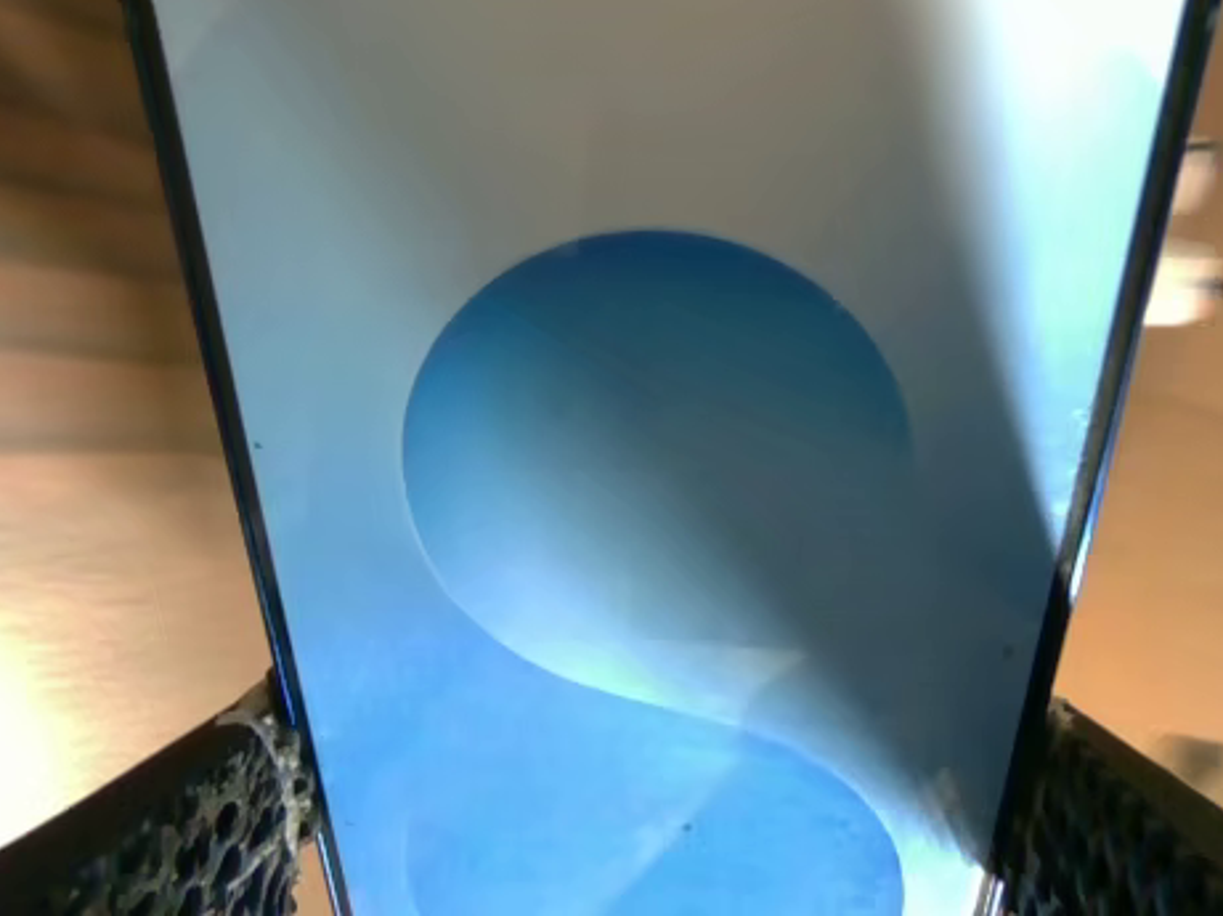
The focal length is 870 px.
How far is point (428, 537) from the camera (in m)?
0.080
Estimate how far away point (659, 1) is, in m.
0.062
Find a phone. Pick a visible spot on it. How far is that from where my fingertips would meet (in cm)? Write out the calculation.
Where the fingertips would meet: pixel (662, 744), depth ≈ 9.5 cm
Phone: pixel (672, 237), depth ≈ 6.9 cm
Forward = object depth - fingertip depth = 6.9 - 9.5 = -2.6 cm
Right of the fingertips ≈ 0.1 cm
Down from the fingertips ≈ -5.0 cm
Distance = sqrt(forward^2 + right^2 + down^2) = sqrt((-2.6)^2 + 0.1^2 + (-5.0)^2) = 5.6 cm
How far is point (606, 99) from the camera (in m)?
0.065
